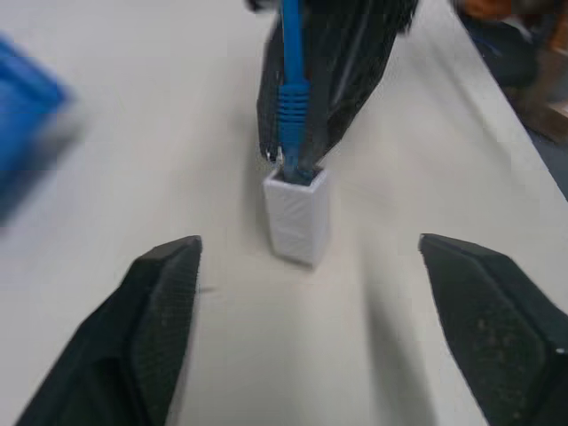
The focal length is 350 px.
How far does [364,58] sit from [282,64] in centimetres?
2.6

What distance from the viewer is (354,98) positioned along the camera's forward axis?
4.47 inches

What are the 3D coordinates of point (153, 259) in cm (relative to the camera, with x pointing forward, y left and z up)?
(7.8, 2.9, -1.0)

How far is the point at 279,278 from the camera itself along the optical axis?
0.14 m

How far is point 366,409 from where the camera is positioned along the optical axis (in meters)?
0.11

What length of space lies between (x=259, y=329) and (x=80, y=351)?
0.07m

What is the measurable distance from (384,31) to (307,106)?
0.124 feet

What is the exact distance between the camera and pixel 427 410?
4.14 inches

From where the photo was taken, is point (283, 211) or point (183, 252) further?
point (283, 211)

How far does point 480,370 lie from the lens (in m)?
0.07

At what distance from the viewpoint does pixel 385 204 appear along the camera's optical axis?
16.2cm

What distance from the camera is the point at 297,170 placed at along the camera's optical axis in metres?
0.11

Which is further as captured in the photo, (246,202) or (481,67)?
(481,67)

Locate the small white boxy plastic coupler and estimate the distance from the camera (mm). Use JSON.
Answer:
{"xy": [298, 214], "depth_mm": 119}

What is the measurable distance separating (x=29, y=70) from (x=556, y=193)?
0.886ft

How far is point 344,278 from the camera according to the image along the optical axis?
13.6cm

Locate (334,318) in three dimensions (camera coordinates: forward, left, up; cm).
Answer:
(12.5, -1.8, -3.7)

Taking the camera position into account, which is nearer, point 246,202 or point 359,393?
point 359,393
